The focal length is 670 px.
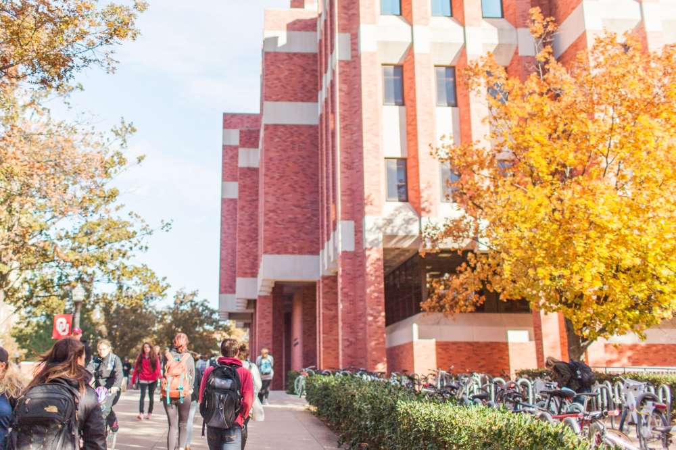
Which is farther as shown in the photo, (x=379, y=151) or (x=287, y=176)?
(x=287, y=176)

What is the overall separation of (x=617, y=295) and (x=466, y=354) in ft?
38.9

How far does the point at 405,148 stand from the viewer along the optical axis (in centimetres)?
2503

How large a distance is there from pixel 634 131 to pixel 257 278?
28676 mm

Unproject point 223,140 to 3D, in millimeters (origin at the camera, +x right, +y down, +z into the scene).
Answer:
(-8506, -6298, 50062)

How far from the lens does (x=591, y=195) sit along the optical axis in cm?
1568

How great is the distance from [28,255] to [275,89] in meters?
16.0

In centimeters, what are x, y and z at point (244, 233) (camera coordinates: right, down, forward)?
(-605, 55, 4359)

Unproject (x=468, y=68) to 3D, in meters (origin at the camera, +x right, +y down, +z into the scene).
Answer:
(3.77, -4.51, 19.45)

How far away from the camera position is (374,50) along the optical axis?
81.6ft

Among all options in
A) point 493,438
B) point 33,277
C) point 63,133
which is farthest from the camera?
point 33,277

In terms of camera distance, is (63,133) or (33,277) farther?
(33,277)

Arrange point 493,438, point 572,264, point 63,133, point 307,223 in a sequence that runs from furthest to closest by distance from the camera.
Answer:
1. point 307,223
2. point 63,133
3. point 572,264
4. point 493,438

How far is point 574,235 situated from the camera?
14.8 metres

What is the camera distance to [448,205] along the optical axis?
79.3ft

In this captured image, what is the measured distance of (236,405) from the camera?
6785mm

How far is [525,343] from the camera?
26.1 metres

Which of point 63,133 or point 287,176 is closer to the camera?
point 63,133

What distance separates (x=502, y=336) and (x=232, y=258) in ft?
91.0

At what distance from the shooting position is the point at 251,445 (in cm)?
1163

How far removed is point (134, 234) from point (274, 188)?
30.2ft

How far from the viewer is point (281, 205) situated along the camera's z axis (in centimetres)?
3284

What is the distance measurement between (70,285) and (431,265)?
14.0 meters
